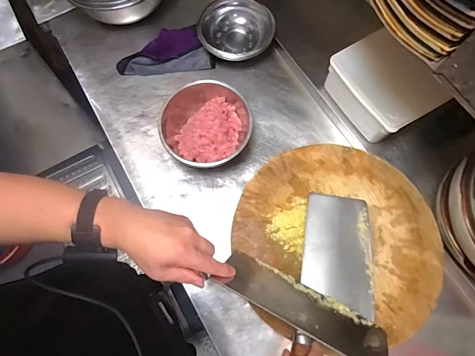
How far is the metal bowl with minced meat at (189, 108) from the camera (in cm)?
70.3
